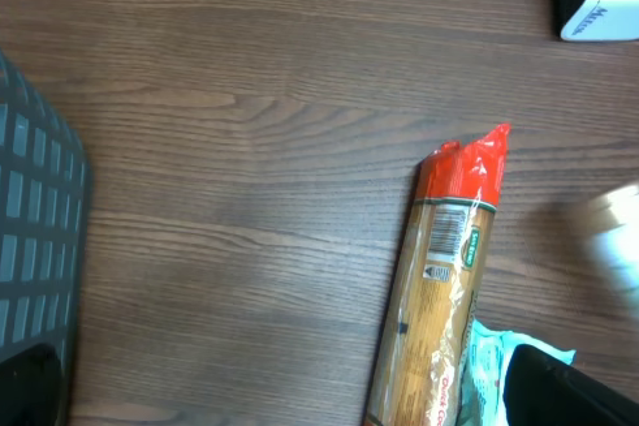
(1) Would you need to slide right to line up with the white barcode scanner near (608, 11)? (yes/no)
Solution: Yes.
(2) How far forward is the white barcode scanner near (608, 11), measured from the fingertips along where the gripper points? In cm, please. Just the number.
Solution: 32.5
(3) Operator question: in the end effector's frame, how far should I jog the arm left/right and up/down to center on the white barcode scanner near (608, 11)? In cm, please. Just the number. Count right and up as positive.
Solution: [28.1, 7.4]
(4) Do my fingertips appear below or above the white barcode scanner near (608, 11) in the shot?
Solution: Below.
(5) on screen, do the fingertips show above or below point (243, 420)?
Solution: Above.
